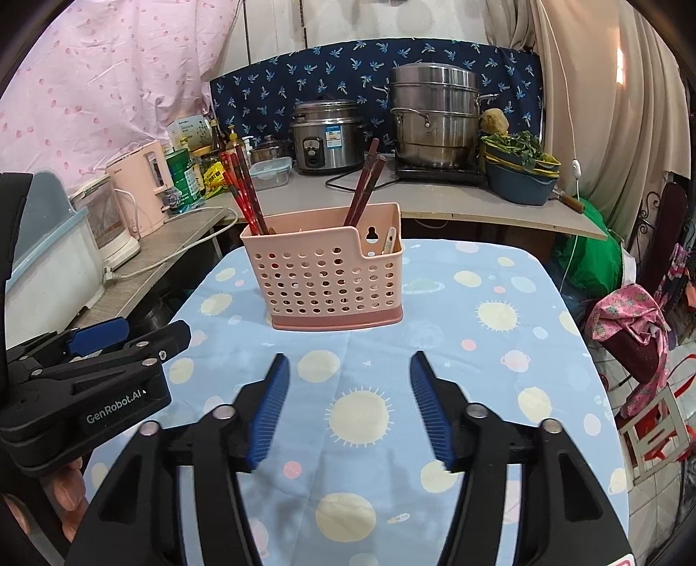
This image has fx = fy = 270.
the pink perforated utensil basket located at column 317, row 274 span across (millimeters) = 179
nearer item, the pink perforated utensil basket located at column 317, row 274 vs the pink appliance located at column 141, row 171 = pink perforated utensil basket
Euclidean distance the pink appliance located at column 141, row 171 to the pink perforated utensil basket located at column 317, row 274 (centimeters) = 63.8
